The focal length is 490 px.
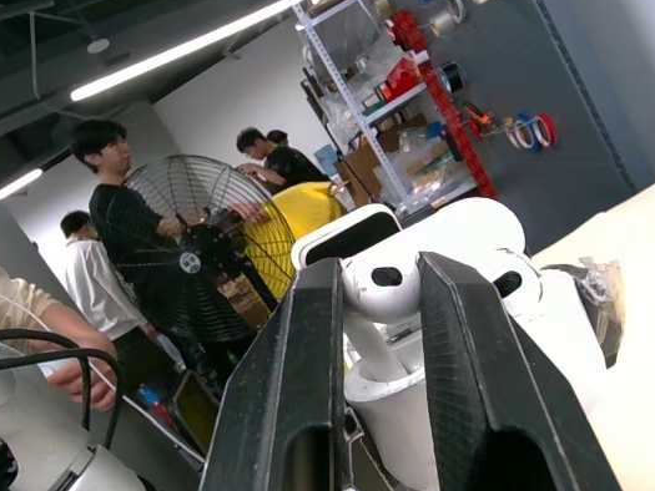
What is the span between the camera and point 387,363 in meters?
0.123

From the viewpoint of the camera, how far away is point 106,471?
31.5 centimetres

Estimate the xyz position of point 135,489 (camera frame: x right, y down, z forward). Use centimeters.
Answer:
(-12.5, 15.9, 32.5)

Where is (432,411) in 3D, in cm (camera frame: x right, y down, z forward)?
(1.8, 2.8, 8.5)

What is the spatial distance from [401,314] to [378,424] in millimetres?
34

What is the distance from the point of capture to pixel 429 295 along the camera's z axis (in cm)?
9.2

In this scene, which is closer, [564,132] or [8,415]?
[8,415]

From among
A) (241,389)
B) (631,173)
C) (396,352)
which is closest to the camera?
(241,389)

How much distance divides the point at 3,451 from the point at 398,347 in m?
0.269

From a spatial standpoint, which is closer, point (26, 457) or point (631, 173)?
point (26, 457)

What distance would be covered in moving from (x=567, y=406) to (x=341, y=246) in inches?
4.10

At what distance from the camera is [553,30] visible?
0.904 m

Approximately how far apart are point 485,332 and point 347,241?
3.66 inches

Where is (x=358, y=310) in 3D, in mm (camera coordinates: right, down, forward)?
(7, 13, 103)

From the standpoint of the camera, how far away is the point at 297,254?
0.159 m

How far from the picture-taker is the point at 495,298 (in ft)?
0.252

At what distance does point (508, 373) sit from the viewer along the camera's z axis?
0.064 meters

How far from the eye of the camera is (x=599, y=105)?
0.927m

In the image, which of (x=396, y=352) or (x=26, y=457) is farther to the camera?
(x=26, y=457)

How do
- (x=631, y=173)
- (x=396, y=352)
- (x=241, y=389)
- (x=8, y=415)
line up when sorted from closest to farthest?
(x=241, y=389)
(x=396, y=352)
(x=8, y=415)
(x=631, y=173)

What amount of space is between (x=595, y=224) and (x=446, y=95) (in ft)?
2.498

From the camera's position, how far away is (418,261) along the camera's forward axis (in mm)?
102
